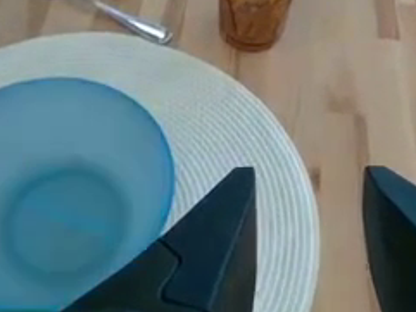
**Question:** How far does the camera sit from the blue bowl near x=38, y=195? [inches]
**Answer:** 18.0 inches.

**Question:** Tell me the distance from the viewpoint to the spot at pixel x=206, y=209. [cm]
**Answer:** 8.9 centimetres.

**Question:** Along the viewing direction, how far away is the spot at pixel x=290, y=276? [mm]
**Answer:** 429 millimetres.

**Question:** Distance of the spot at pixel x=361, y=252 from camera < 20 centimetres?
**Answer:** No.

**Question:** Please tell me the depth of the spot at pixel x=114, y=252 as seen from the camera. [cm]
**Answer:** 43.5 centimetres.

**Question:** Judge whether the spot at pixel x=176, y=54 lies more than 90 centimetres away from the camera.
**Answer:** No.

